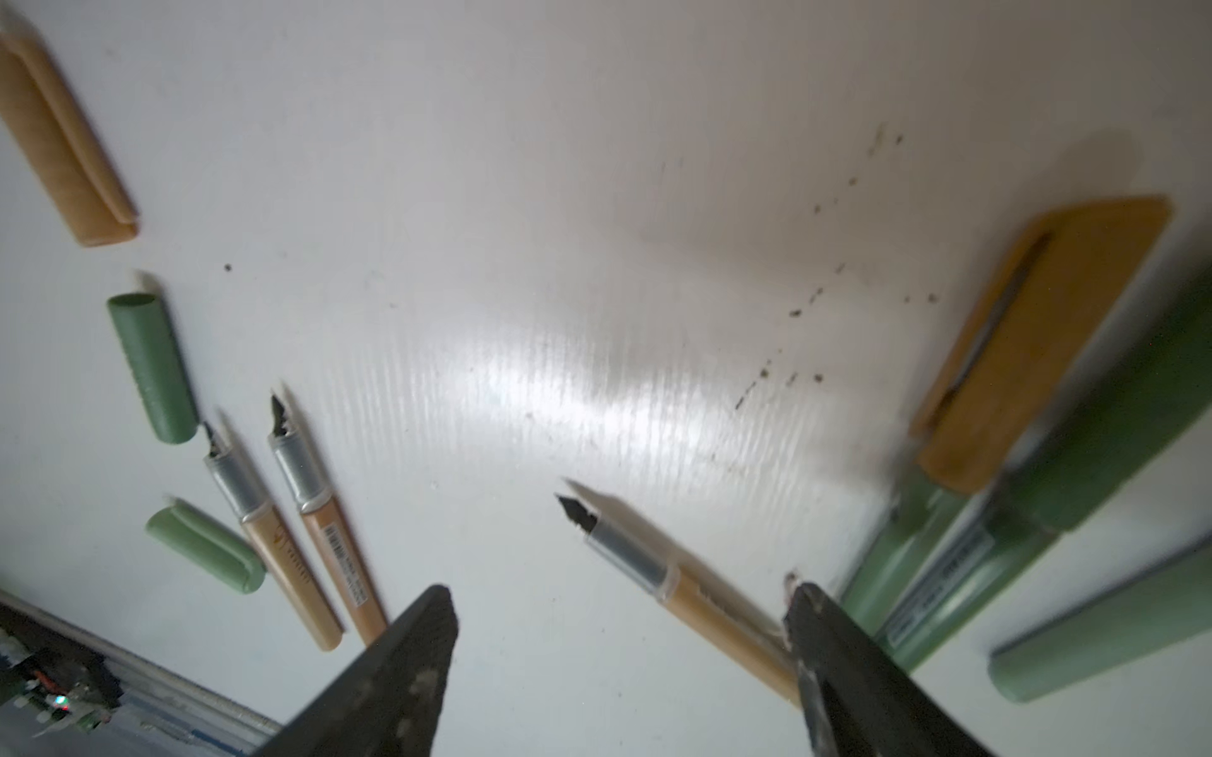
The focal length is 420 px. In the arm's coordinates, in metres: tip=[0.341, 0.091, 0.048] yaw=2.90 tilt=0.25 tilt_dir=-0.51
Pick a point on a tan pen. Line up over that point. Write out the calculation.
Tan pen: at (254, 508)
Going straight down, the gripper lands at: (647, 489)
Gap right in the image ≈ -0.170 m
Gap up in the image ≈ -0.041 m
Image right, in the arm's axes = (cos(yaw), sin(yaw)) = (cos(2.90), sin(2.90)) = (-0.971, 0.239)
Image up, in the arm's axes = (-sin(yaw), cos(yaw)) = (-0.239, -0.971)
Move = gap right * image right + gap up * image up = -0.170 * (-0.971, 0.239) + (-0.041) * (-0.239, -0.971) = (0.175, -0.001) m
Goal = tip + move = (0.341, 0.091) + (0.175, -0.001) = (0.516, 0.090) m
Distance to move = sqrt(0.175^2 + (-0.001)^2) = 0.175 m
Already lined up (within 0.02 m)? 0.175 >= 0.02, so no
